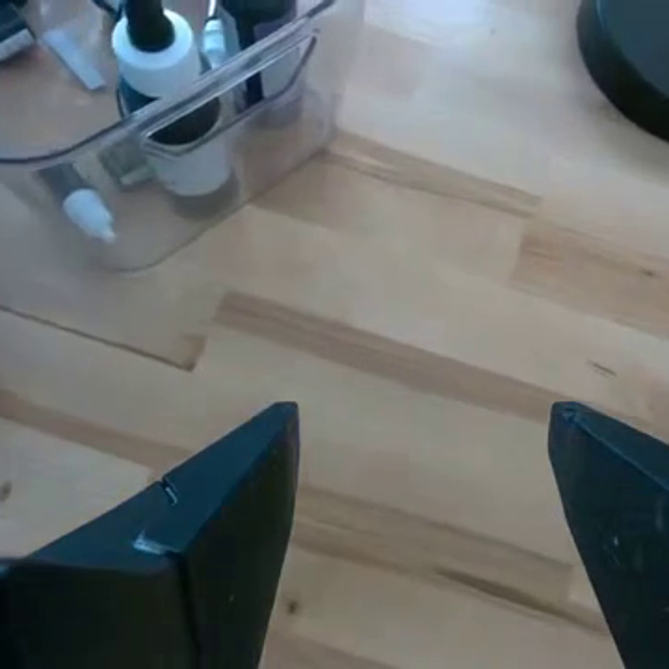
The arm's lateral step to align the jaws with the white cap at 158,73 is 3.4 inches to the left.
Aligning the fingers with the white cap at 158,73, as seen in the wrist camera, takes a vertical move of 2.6 inches up.
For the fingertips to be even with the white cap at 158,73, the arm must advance 5.0 inches.
